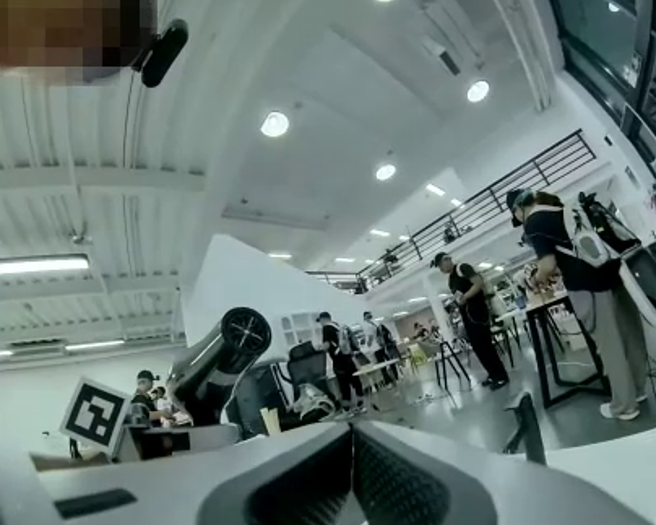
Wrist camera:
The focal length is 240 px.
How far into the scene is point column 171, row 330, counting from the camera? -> about 4.36 m
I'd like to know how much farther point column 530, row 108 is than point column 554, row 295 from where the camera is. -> about 3.37 m
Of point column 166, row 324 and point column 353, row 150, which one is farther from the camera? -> point column 353, row 150
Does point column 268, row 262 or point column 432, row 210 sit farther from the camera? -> point column 432, row 210
